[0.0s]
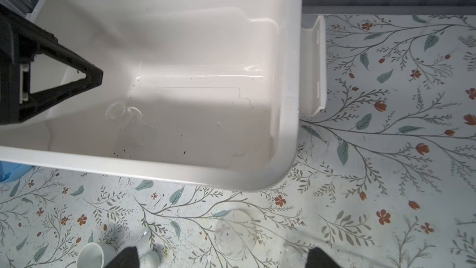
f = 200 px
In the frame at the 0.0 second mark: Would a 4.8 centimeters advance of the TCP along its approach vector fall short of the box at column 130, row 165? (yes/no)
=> yes
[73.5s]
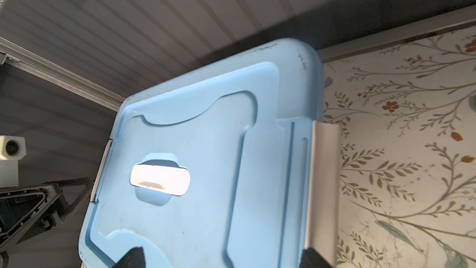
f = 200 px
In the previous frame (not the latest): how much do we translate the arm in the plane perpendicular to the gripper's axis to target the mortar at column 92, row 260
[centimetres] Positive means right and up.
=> [-18.6, -18.9]
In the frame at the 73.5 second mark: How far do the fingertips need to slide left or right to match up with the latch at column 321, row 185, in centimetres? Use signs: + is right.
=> 6.3
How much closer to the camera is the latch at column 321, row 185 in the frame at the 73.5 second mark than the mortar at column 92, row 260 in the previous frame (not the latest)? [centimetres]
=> 17.1
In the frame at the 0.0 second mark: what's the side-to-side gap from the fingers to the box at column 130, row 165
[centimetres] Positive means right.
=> -7.1
